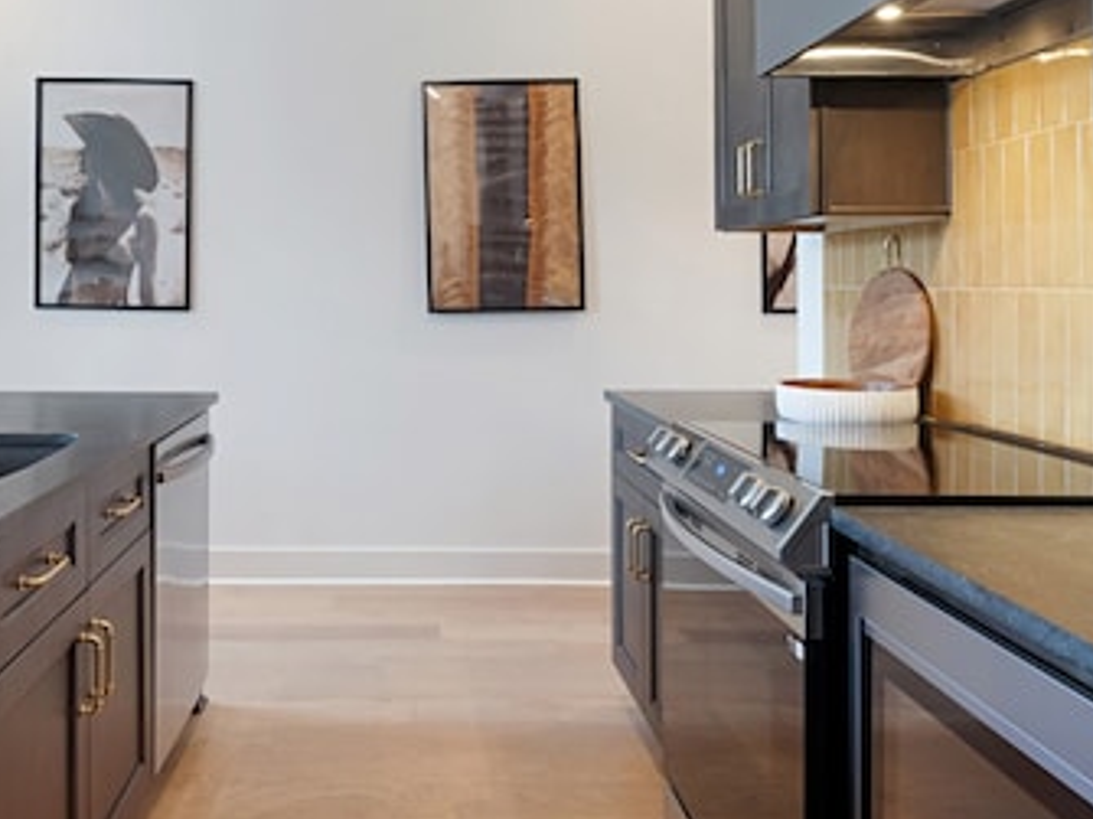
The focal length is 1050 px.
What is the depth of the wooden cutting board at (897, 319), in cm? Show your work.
Edges: (893, 265), (893, 388)
Physical size ≈ 28.1 cm
Size in the image = 388 − 265 = 123 px
Distance = focal length × physical size ÷ size in the image = 1050 × 28.1 ÷ 123 = 239.9 cm
